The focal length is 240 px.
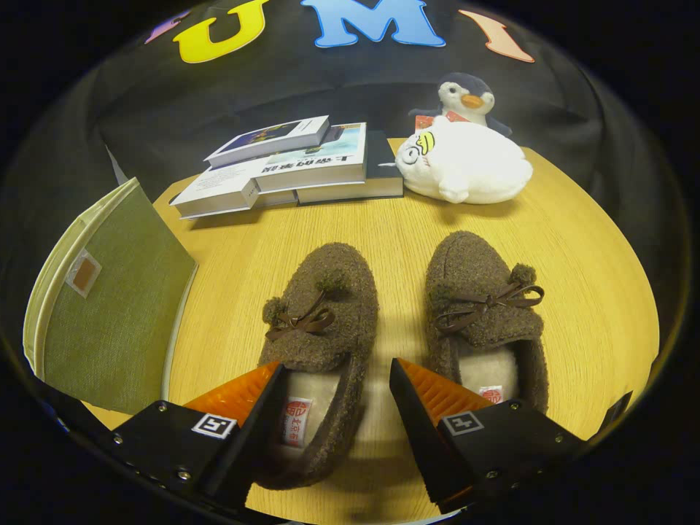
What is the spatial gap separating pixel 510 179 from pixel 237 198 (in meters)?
0.369

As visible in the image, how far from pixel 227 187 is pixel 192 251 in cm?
13.4

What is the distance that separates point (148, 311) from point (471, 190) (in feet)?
1.358

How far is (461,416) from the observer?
6.4 centimetres

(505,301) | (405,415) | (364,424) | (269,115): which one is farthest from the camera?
(269,115)

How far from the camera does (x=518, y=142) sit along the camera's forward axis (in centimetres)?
48.4

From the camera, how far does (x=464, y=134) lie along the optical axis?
251 mm

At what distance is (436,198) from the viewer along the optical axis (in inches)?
12.22

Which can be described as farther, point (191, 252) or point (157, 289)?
point (191, 252)

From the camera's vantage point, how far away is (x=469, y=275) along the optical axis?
155 mm

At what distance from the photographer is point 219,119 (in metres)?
0.514

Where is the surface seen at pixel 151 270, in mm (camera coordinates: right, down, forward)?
(-228, 8, 206)

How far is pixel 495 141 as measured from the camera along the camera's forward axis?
0.787ft

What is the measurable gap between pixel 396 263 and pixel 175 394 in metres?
0.310

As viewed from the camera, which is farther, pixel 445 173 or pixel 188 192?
pixel 188 192

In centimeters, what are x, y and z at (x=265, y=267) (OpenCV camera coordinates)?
(-10.3, 0.7, 27.8)

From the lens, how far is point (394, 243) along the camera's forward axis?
0.893ft

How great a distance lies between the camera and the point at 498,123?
29.8 cm

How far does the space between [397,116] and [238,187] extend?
0.501m

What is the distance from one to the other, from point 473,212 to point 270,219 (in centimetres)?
29.0

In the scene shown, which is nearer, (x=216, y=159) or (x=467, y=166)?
(x=467, y=166)

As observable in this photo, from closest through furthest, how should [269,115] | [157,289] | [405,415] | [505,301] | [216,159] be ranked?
[405,415] < [505,301] < [157,289] < [216,159] < [269,115]

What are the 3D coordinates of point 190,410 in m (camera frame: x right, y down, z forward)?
(-0.062, 0.067, 0.060)
